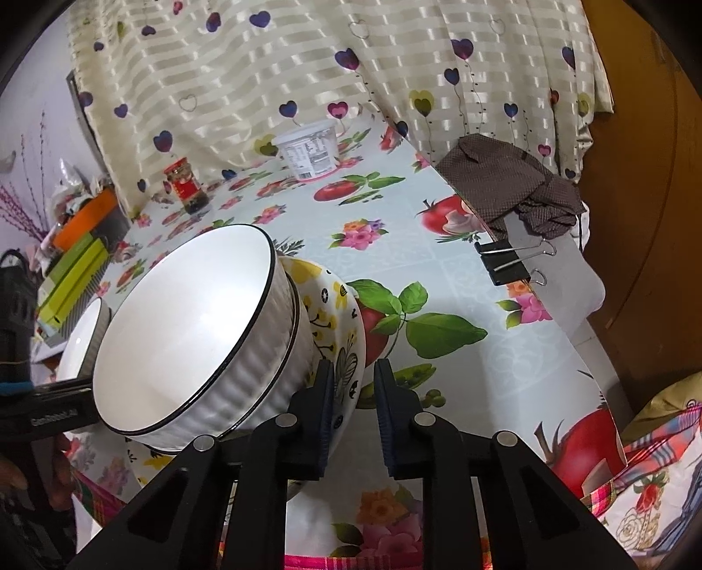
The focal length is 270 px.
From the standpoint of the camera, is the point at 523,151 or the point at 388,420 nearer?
the point at 388,420

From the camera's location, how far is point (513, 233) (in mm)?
496

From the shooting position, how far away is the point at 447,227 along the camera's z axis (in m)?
0.240

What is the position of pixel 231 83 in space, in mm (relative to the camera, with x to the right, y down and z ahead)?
(-293, -530, 461)

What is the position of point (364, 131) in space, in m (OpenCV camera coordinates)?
(0.032, -0.367, 0.512)

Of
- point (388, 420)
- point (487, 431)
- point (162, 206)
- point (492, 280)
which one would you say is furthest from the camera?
point (162, 206)

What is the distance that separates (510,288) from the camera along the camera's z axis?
173 mm

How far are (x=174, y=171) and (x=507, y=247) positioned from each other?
647mm

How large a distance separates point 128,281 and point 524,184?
2.812ft

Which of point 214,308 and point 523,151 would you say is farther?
point 523,151

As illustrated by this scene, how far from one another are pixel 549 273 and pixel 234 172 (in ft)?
2.709

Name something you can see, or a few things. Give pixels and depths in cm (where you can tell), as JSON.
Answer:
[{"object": "yellow-and-black patterned bowl", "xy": [338, 325]}, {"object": "brown cloth", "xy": [505, 184], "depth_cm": 48.9}, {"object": "binder clip", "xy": [505, 263], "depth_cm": 18.9}]

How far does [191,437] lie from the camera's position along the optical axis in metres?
0.078

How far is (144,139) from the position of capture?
502 mm

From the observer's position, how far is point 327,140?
0.387m

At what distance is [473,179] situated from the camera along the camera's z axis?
54.5 centimetres

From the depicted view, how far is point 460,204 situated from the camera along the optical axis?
0.254 metres

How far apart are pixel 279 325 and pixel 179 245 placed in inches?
17.96
